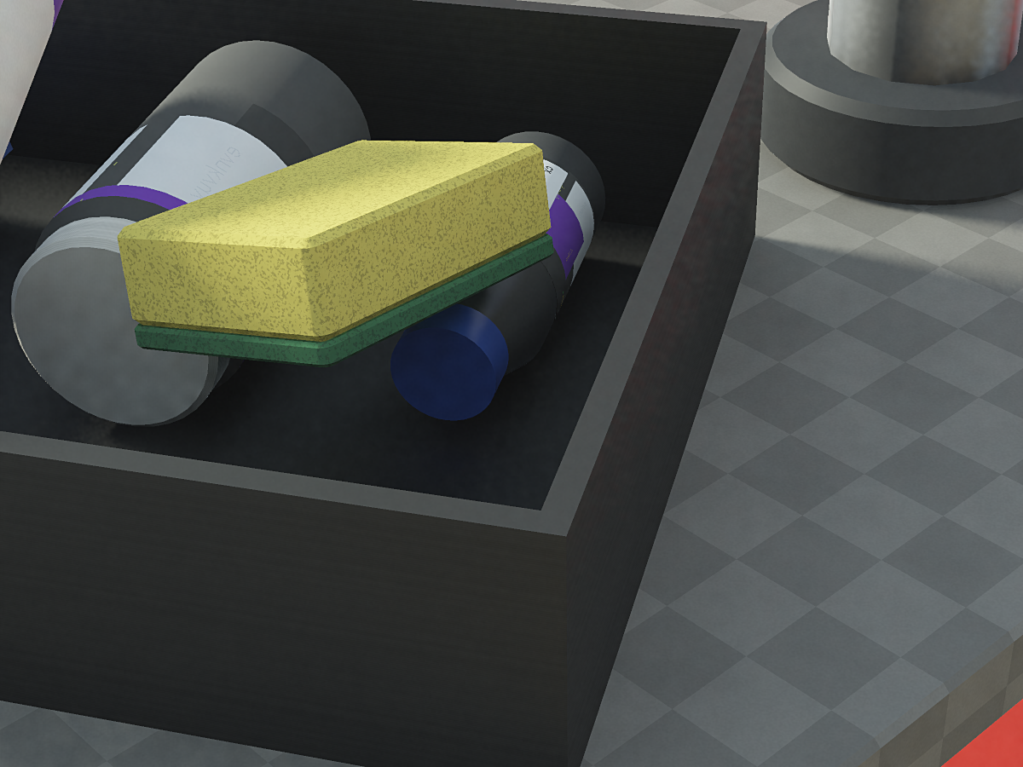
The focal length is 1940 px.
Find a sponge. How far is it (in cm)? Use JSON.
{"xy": [336, 250], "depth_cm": 44.9}
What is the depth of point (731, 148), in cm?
55.3
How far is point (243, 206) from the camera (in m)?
0.484
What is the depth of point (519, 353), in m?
0.543
